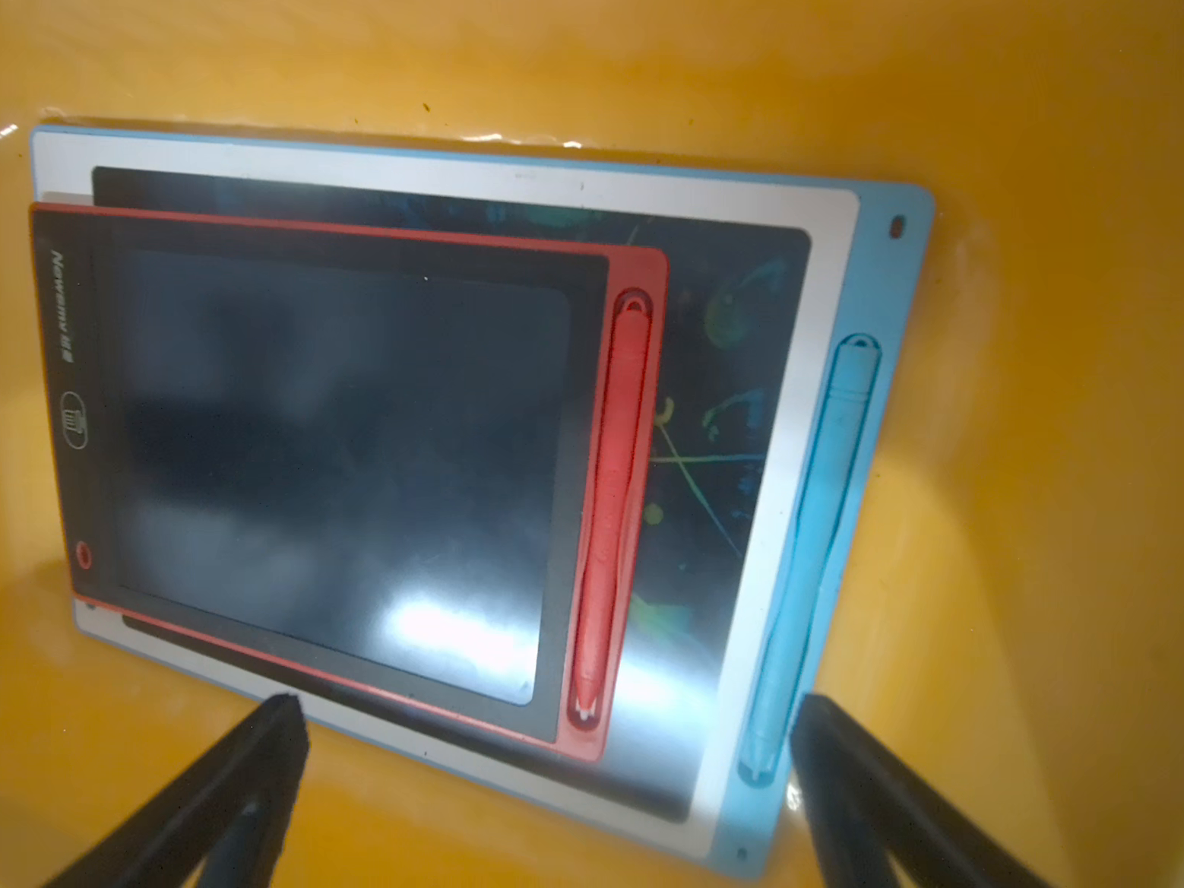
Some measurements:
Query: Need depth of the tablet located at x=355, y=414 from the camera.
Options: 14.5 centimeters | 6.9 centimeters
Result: 14.5 centimeters
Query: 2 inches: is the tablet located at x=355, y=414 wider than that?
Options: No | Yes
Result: Yes
